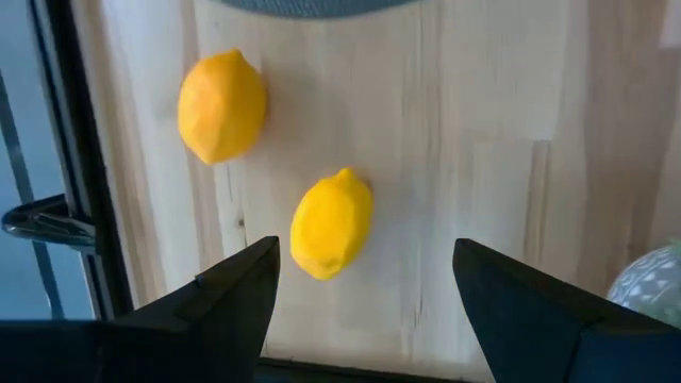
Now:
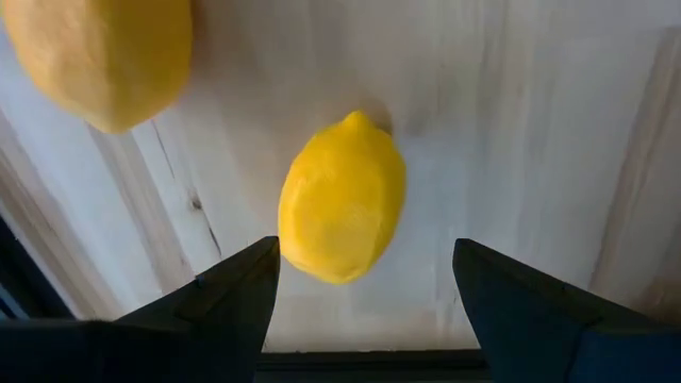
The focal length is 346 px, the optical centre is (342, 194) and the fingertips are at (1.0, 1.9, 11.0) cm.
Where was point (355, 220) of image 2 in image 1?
[336, 230]
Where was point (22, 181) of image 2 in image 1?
[137, 192]
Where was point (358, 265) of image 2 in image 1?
[334, 262]
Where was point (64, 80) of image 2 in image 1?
[198, 132]
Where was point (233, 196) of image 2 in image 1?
[266, 219]
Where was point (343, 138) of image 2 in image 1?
[335, 181]
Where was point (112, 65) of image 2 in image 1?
[222, 126]
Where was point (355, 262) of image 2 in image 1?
[333, 259]
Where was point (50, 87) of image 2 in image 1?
[190, 135]
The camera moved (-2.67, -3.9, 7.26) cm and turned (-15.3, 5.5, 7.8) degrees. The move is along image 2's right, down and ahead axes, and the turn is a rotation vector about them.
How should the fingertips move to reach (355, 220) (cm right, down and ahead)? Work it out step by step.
In image 1: (336, 230)
Lens distortion: small
Corrected for the turn = (336, 230) rotated by (15.3, -5.5, -7.8) degrees = (301, 140)
Disparity in y = 140 - 220 = -80 px
Pixels from centre = 140 - 194 = -54 px
Depth = (focal length * move down - pixels from centre * move ahead) / disparity = (346 * (-3.9) - (-54) * 7.26) / (-80) = (-1349.4 - (-392.04)) / (-80) = -957.36 / (-80) = 12.0 cm
Right of the camera = (x - centre x) * depth / focal length = (355 - 342) * 12.0 / 346 = 0.5 cm
Down from the camera = (y - centre y) * depth / focal length = (220 - 194) * 12.0 / 346 = 0.9 cm
From the fingertips = (right, down, depth) - fingertips = (0.5, 0.9, 12.0) - (1.0, 1.9, 11.0) = (-0.5, -1.0, 1.0) cm
Is that point where the fingertips would close? maybe
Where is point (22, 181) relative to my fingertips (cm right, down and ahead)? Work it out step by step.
In image 1: (137, 192)
Lens distortion: small
Corrected for the turn = (137, 192) rotated by (15.3, -5.5, -7.8) degrees = (78, 128)
Disparity in x = 78 - 22 = 56 px
Pixels from centre = 78 - 342 = -264 px
Depth = (focal length * move right - pixels from centre * move ahead) / disparity = (346 * (-2.67) - (-264) * 7.26) / 56 = (-923.82 - (-1916.64)) / 56 = 992.82 / 56 = 17.7 cm
Right of the camera ~ -16.6 cm
Down from the camera ~ -0.7 cm
From the fingertips = (right, down, depth) - fingertips = (-16.6, -0.7, 17.7) - (1.0, 1.9, 11.0) = (-17.6, -2.6, 6.7) cm
Is that point where the fingertips would close? no
